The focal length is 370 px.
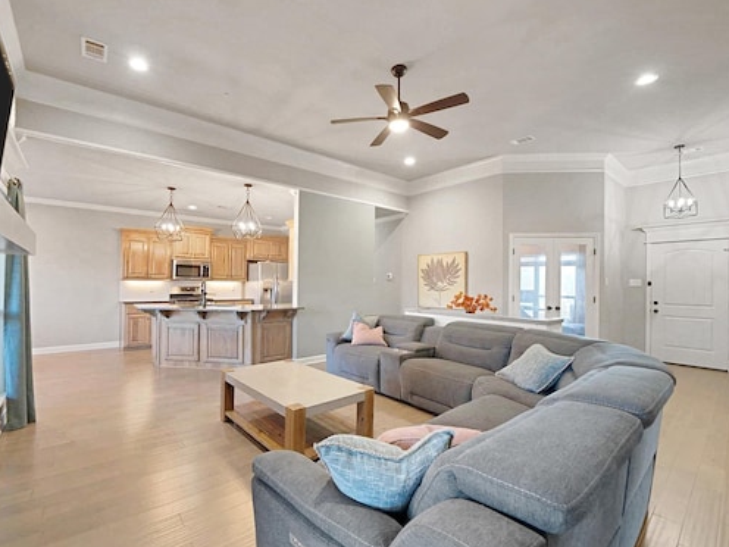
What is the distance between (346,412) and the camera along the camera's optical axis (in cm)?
358

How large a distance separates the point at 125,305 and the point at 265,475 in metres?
7.12

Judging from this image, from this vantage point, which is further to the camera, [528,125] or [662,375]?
[528,125]

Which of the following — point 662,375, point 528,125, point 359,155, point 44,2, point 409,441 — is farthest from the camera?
point 359,155

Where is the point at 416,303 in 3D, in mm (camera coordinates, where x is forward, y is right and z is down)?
(7172, 956, 595)

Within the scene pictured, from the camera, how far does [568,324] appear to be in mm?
5869

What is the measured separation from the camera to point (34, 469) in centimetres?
230

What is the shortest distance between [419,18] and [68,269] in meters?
7.11

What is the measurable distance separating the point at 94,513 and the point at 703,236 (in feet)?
25.9

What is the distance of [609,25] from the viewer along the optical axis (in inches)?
118

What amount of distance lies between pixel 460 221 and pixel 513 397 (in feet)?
13.4

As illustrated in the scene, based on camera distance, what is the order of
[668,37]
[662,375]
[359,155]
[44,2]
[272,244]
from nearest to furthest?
[662,375] → [44,2] → [668,37] → [359,155] → [272,244]

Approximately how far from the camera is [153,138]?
13.5ft

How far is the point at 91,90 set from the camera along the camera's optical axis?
11.9 feet

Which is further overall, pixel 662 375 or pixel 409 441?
pixel 662 375

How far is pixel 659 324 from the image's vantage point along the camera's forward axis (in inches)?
247

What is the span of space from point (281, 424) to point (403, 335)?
1957mm

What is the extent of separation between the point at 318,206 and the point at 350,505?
5.06m

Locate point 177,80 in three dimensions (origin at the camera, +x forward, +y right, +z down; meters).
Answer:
(3.50, -1.82, -1.85)

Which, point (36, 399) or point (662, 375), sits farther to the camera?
point (36, 399)

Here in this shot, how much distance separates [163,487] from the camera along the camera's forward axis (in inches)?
86.4

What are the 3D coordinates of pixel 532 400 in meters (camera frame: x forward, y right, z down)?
(2.73, 1.19, 0.92)

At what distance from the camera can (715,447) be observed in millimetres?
3111
